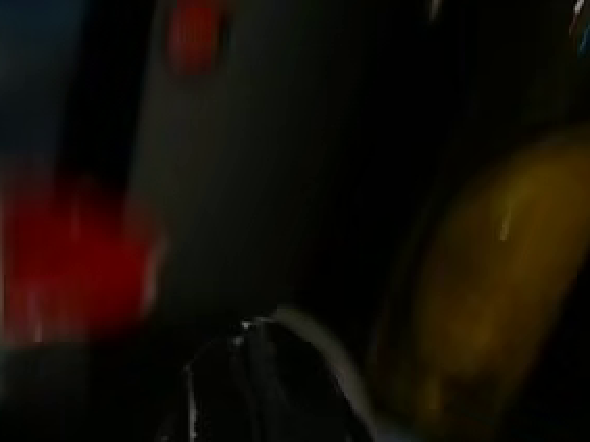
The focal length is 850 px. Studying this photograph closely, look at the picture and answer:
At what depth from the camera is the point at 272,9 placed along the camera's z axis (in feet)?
1.323

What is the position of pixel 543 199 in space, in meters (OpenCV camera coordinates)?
(0.118, -0.011, 0.428)

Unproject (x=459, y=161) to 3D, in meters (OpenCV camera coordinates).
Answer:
(0.083, -0.031, 0.446)

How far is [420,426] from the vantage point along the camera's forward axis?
0.467 metres

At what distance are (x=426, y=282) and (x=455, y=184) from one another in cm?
5.4

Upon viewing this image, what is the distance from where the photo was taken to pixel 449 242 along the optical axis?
452 millimetres

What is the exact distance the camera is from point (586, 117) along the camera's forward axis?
0.418 meters

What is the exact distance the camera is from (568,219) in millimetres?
424

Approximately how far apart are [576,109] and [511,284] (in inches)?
3.53

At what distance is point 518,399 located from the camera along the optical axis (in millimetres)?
493

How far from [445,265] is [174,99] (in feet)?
0.542

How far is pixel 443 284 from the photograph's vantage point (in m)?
0.456

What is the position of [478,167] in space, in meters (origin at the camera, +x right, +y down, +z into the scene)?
(0.091, -0.027, 0.442)

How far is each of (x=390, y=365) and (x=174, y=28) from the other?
0.215m

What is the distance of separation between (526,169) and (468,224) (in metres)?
0.039

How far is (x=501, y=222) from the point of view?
440 mm

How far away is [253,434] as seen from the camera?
82 millimetres
